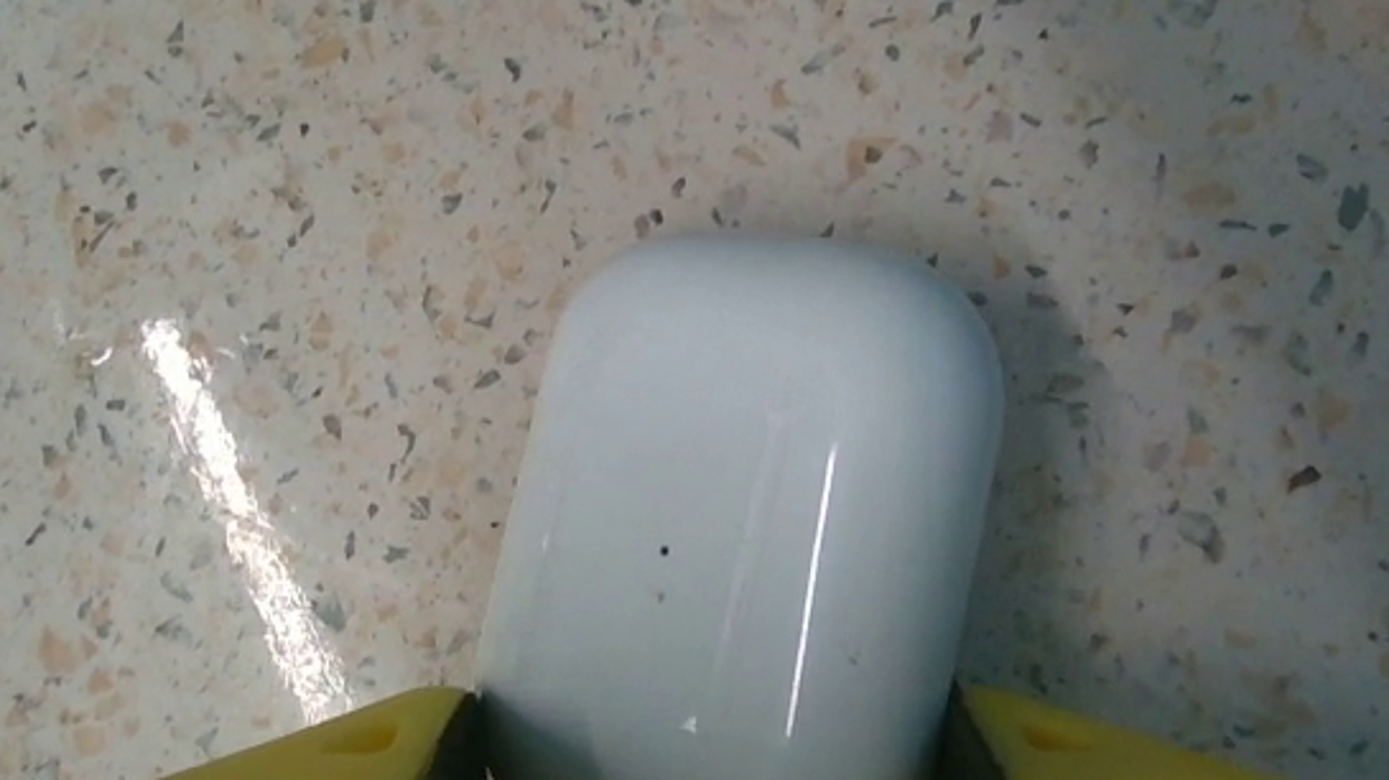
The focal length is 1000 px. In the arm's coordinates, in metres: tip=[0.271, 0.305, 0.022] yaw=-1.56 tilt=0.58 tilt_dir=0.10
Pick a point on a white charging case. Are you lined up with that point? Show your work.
White charging case: pixel (750, 511)
Spot straight below the gripper: (704, 740)
Offset right in the picture ≈ 0.004 m
Offset up in the picture ≈ 0.021 m
Picture right, in the arm's axes = (cos(yaw), sin(yaw)) = (cos(-1.56), sin(-1.56)) = (0.011, -1.000)
Picture up, in the arm's axes = (-sin(yaw), cos(yaw)) = (1.000, 0.011)
Move = offset right × picture right + offset up × picture up = 0.004 × (0.011, -1.000) + 0.021 × (1.000, 0.011) = (0.021, -0.004) m
Target = tip + move = (0.271, 0.305) + (0.021, -0.004) = (0.292, 0.301) m
Length of the move = √(0.021² + (-0.004)²) = 0.021 m
Lined up (within 0.02 m)? 0.021 ≥ 0.02, so no
